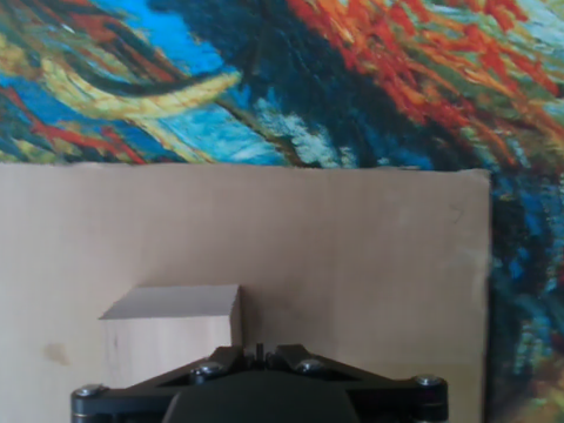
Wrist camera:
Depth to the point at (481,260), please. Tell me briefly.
Looking through the camera, the point at (481,260) is about 29.6 centimetres away.

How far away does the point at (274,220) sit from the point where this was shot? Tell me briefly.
Seen from the camera, the point at (274,220) lies at a depth of 29.2 centimetres.

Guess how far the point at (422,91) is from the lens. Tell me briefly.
The point at (422,91) appears at a camera distance of 28.7 centimetres.

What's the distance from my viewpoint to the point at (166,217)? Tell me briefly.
The point at (166,217) has a depth from the camera of 29.2 centimetres.

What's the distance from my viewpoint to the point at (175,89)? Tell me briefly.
The camera is separated from the point at (175,89) by 28.7 centimetres.

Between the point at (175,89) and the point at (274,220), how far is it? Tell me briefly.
From the point at (274,220) to the point at (175,89) it is 8.9 centimetres.

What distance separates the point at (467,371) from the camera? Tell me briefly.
Measured from the camera, the point at (467,371) is 30.3 centimetres away.

